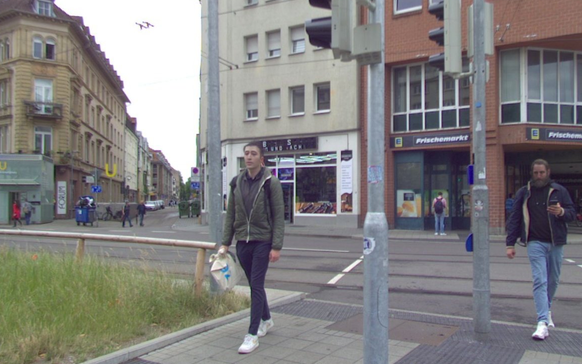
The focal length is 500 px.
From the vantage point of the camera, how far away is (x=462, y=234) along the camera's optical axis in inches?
802

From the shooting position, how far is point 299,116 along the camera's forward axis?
24.5 m

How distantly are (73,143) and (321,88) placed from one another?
26.7 metres

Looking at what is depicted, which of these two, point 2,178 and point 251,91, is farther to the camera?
point 2,178

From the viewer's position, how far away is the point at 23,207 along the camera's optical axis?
108 ft

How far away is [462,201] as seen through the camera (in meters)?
22.6

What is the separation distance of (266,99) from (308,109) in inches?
107

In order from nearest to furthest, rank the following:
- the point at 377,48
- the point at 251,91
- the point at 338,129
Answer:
the point at 377,48 → the point at 338,129 → the point at 251,91

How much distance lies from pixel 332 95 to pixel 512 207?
18.8 m

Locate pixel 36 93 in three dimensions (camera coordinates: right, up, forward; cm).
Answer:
(-1979, 671, 4031)

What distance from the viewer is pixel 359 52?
3291mm

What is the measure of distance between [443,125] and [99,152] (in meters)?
43.7

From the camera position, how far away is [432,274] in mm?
9494

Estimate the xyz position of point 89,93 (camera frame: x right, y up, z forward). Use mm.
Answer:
(-19696, 8463, 50341)

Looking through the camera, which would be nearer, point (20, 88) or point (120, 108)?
point (20, 88)

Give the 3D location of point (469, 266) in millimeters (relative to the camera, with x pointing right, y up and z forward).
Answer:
(3871, -1781, 10587)

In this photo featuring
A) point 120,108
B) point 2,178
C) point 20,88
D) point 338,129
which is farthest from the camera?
point 120,108

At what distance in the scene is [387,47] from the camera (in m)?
3.06

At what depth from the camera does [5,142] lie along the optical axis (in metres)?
40.5

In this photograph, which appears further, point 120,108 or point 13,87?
point 120,108

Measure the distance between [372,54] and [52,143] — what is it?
1644 inches

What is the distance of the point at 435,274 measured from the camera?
9.52 meters

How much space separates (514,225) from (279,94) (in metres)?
21.0
